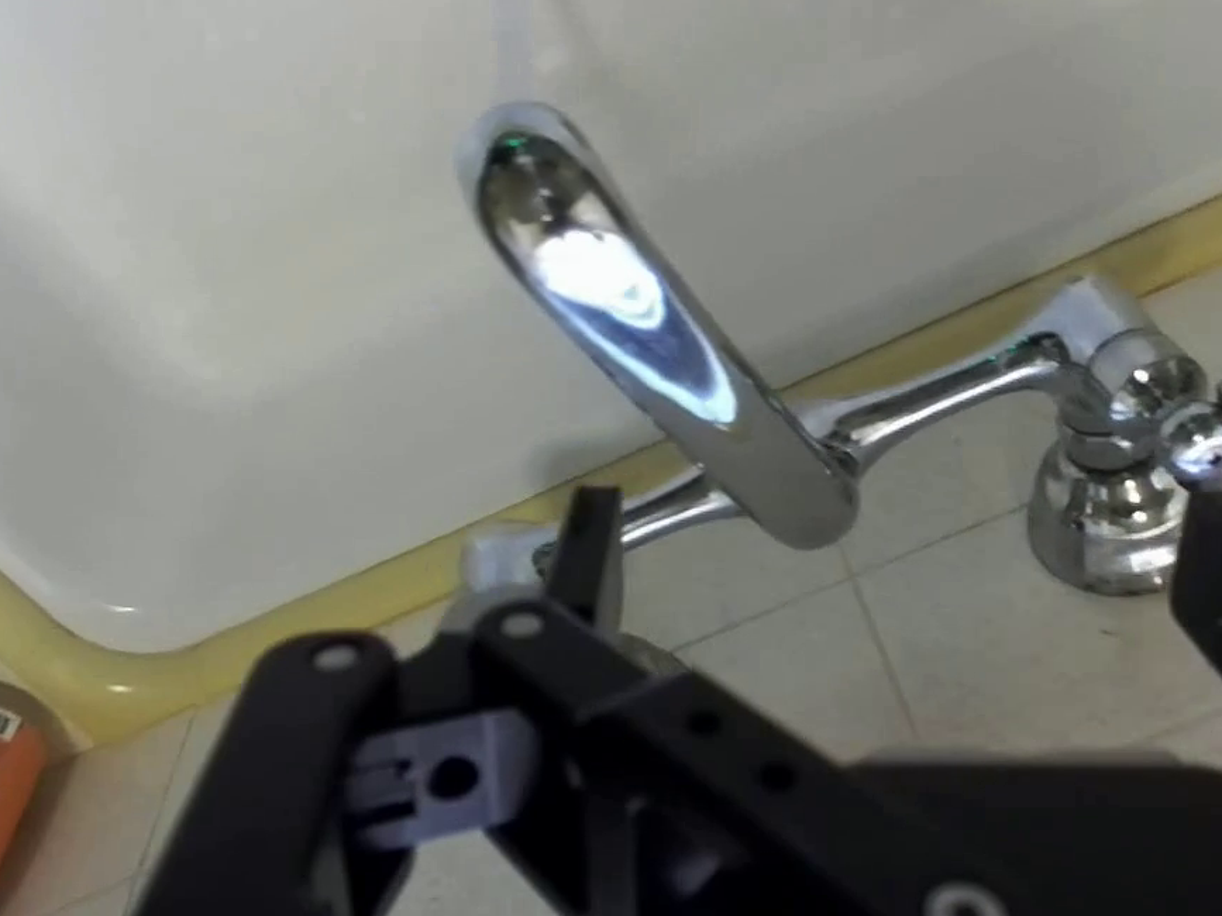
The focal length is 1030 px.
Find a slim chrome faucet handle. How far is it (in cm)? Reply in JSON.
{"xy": [557, 220], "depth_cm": 20.1}
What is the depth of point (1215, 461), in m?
0.273
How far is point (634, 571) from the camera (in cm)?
46.7
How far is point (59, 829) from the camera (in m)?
0.489
